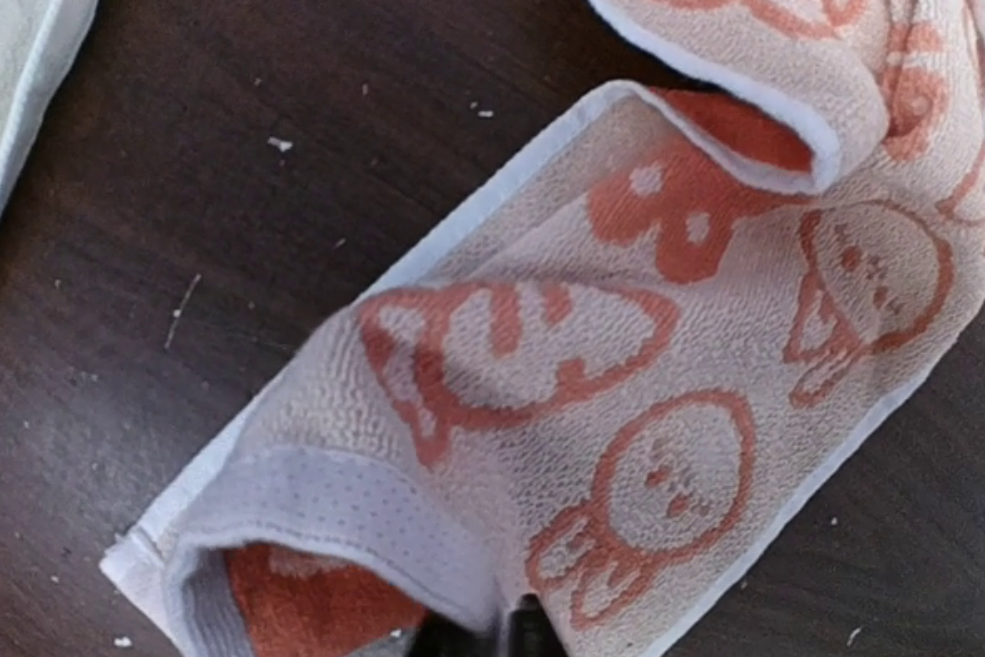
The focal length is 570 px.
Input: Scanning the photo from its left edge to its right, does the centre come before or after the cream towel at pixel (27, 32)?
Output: after
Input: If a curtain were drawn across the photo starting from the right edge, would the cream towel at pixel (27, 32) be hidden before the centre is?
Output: no
